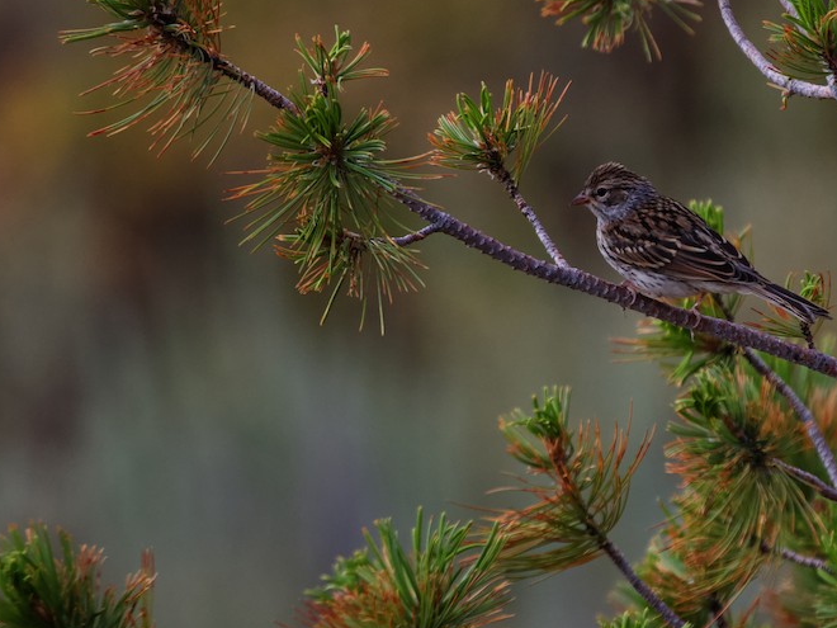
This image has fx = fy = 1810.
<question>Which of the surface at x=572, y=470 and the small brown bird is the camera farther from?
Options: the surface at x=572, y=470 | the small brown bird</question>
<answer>the small brown bird</answer>
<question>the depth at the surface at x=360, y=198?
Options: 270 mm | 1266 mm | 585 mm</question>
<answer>585 mm</answer>
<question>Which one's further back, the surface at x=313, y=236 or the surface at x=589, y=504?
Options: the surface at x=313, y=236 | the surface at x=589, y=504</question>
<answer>the surface at x=589, y=504</answer>
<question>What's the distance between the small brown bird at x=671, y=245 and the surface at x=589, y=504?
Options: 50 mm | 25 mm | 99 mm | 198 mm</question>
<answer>198 mm</answer>
